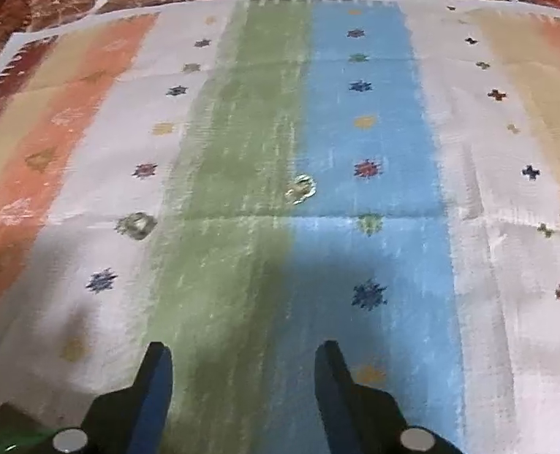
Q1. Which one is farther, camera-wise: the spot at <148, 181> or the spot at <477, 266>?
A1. spot at <148, 181>

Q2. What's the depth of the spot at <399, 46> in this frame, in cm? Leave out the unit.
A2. 48.3

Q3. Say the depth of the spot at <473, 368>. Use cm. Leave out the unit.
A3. 24.5

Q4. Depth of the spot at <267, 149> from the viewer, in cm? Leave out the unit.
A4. 39.2

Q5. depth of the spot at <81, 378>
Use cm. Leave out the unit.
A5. 26.5

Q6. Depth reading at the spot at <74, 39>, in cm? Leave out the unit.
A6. 61.8

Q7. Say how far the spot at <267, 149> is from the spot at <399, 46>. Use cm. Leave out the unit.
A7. 22.8

